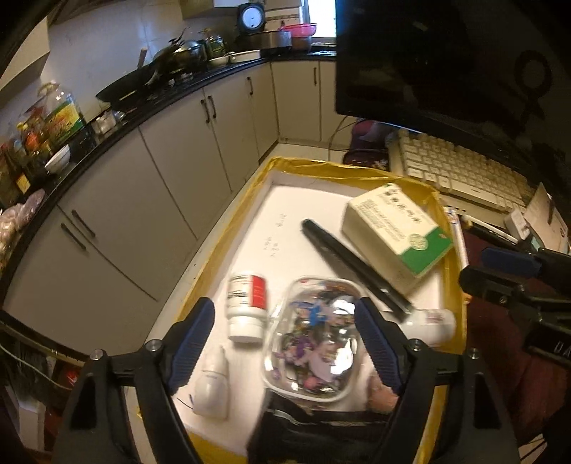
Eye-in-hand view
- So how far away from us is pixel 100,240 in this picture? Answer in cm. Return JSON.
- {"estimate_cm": 55}
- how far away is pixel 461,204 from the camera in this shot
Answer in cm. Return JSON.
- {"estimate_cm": 25}
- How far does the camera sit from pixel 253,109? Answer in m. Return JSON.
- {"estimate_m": 1.21}
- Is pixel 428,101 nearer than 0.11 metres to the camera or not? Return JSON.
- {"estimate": false}
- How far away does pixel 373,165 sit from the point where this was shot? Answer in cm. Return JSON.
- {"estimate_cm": 32}
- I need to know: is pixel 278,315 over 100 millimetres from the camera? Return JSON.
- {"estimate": true}
